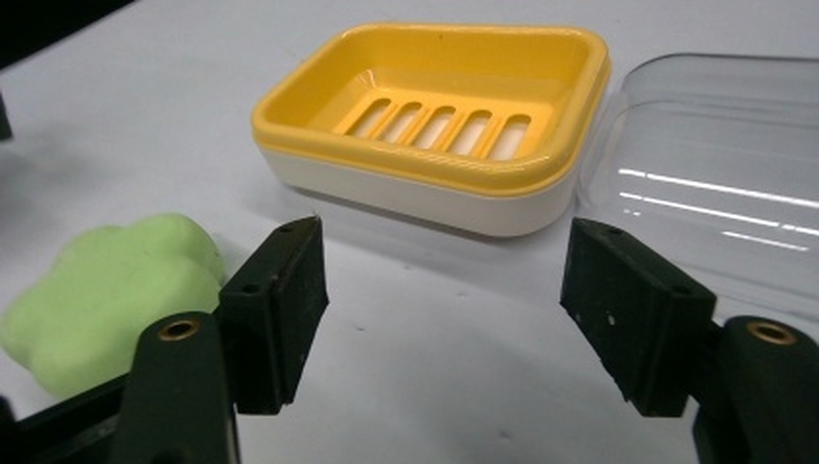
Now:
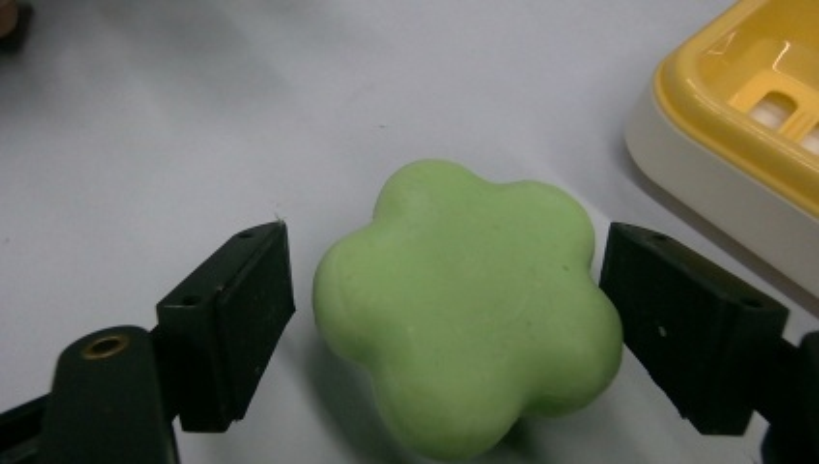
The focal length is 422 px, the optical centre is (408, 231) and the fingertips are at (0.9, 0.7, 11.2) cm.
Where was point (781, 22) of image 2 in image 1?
[356, 61]
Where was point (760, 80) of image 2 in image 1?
[366, 97]
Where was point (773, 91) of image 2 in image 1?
[376, 100]
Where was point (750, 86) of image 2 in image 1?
[360, 103]
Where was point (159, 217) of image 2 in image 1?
out of view
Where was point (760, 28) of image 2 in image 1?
[328, 74]
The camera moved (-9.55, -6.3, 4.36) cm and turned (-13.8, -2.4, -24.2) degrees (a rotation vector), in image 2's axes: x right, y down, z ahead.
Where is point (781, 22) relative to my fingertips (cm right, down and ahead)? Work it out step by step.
Match in image 1: (356, 61)
Lens distortion: small
With the camera's turn undone = (356, 61) rotated by (13.8, 2.4, 24.2) degrees = (475, -73)
Disparity in x = 475 - 781 = -306 px
Pixels from centre = 475 - 408 = 67 px
Depth = (focal length * move right - pixels from centre * move ahead) / disparity = (422 * (-9.55) - 67 * 4.36) / (-306) = (-4030.1 - 292.12) / (-306) = -4322.22 / (-306) = 14.1 cm
Right of the camera: about 12.6 cm
Down from the camera: about -7.1 cm
Offset = (right, down, depth) - fingertips = (12.6, -7.1, 14.1) - (0.9, 0.7, 11.2) = (11.7, -7.8, 2.9) cm
Between the fingers? no
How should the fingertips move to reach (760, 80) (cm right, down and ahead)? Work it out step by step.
Match in image 1: (366, 97)
Lens distortion: small
With the camera's turn undone = (366, 97) rotated by (13.8, 2.4, 24.2) degrees = (468, -26)
Disparity in x = 468 - 760 = -292 px
Pixels from centre = 468 - 408 = 60 px
Depth = (focal length * move right - pixels from centre * move ahead) / disparity = (422 * (-9.55) - 60 * 4.36) / (-292) = (-4030.1 - 261.6) / (-292) = -4291.7 / (-292) = 14.7 cm
Right of the camera = (x - centre x) * depth / focal length = (760 - 408) * 14.7 / 422 = 12.3 cm
Down from the camera = (y - centre y) * depth / focal length = (80 - 231) * 14.7 / 422 = -5.3 cm
Offset = (right, down, depth) - fingertips = (12.3, -5.3, 14.7) - (0.9, 0.7, 11.2) = (11.4, -6.0, 3.5) cm
Between the fingers? no
